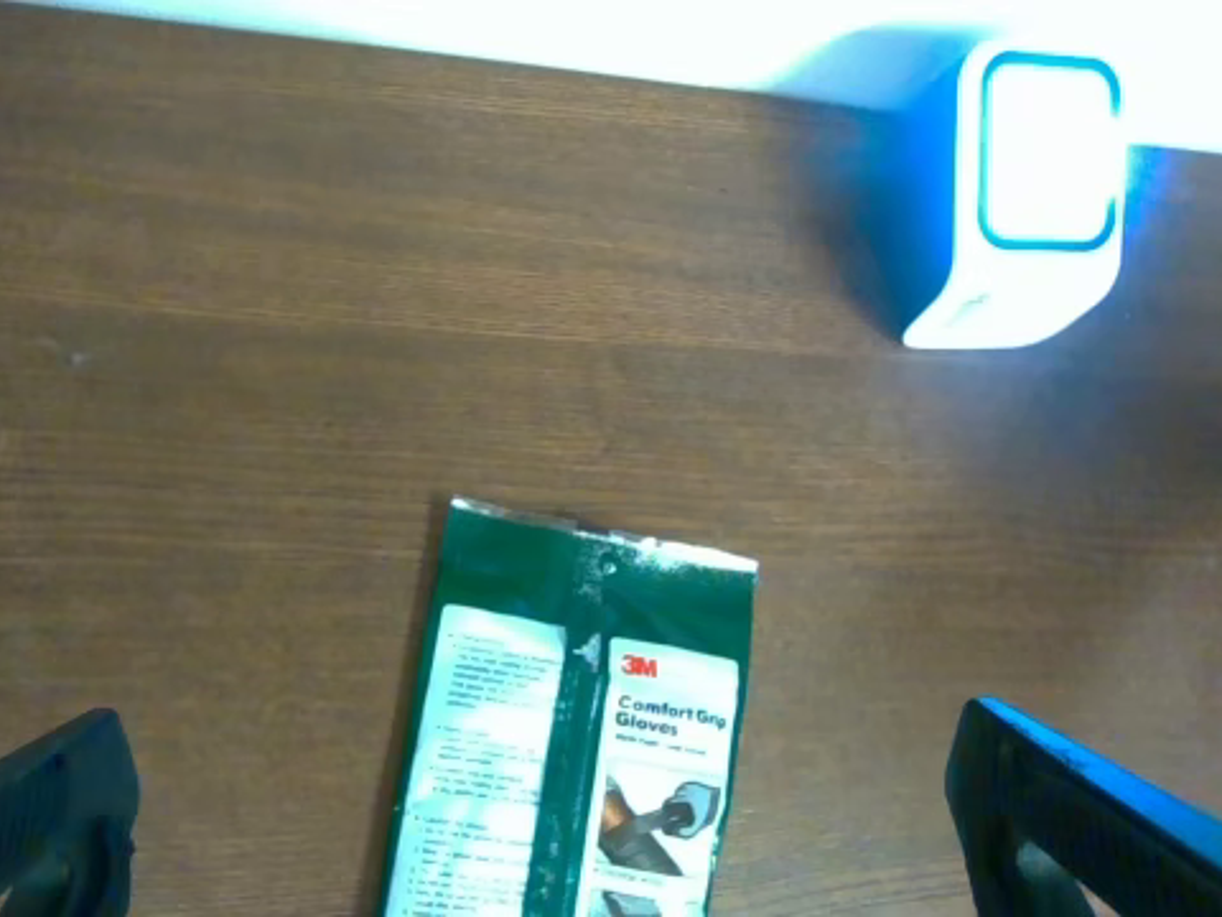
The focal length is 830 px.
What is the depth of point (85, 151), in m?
0.361
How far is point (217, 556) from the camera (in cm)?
33.0
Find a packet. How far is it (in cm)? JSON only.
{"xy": [581, 686], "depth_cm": 34.0}
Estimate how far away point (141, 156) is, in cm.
36.6
